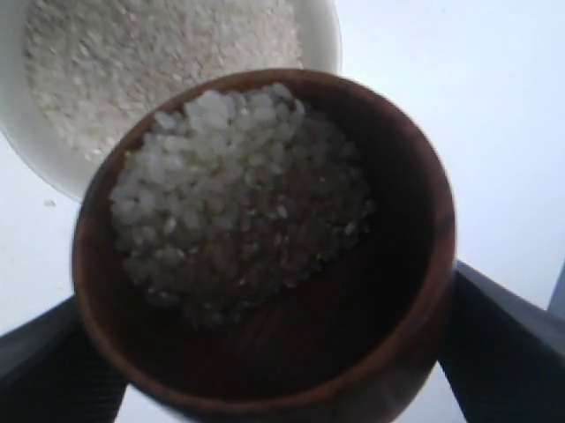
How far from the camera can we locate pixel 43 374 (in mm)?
75

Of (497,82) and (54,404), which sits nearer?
(54,404)

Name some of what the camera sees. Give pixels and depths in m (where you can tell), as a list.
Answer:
- wooden cup [388, 345]
- white bowl [318, 26]: 0.173 m

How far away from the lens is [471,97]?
0.275 metres

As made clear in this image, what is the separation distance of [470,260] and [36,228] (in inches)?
12.42

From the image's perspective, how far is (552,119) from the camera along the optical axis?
307 millimetres

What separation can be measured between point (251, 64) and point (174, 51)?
0.102 feet

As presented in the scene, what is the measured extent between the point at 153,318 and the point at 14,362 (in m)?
0.033

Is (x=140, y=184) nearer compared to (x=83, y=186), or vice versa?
(x=140, y=184)

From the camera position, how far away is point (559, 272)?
0.418 metres

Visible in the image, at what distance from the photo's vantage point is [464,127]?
0.936ft

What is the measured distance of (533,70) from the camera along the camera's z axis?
28.0 cm

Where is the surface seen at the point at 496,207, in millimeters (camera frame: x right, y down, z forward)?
(166, 11, 338)

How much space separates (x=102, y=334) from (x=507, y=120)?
29.0cm

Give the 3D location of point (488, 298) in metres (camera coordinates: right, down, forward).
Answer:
(0.041, 0.021, 0.087)

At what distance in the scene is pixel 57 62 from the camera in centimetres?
15.8

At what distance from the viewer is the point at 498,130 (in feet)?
0.972

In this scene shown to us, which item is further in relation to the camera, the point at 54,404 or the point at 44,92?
the point at 44,92
